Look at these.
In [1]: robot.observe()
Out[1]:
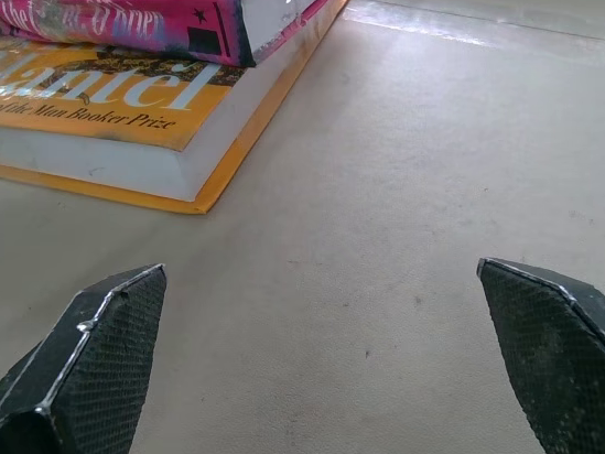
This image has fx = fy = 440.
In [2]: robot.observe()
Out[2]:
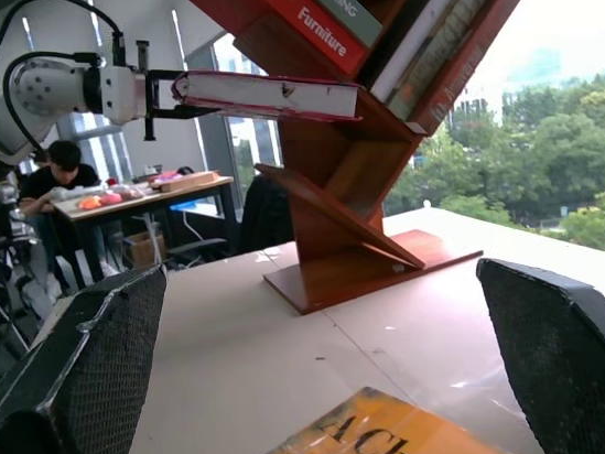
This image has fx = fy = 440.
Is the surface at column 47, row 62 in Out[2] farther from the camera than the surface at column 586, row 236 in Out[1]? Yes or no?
yes

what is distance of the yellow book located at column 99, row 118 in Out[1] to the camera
roughly 14.2 centimeters

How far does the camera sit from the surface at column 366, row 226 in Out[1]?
roughly 13.4 centimeters

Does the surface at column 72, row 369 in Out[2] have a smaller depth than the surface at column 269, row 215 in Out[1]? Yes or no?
yes

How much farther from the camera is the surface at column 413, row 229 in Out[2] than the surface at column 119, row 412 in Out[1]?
62.9 centimeters

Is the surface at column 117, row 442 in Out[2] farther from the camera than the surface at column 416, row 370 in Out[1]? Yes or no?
no

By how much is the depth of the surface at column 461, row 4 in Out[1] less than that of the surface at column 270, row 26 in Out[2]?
20.1 centimeters

